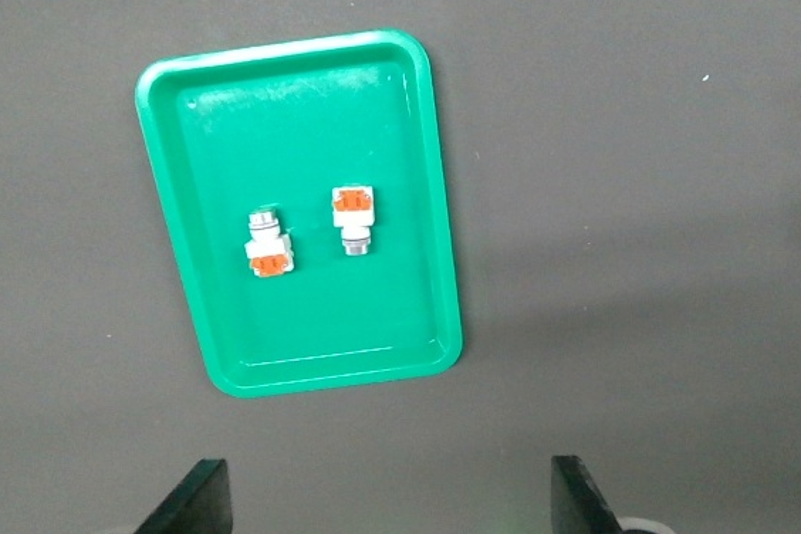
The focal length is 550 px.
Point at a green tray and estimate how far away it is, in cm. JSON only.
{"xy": [279, 124], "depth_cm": 52.1}
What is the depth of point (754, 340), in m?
0.60
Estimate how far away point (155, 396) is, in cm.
60.1
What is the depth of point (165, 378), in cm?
59.5
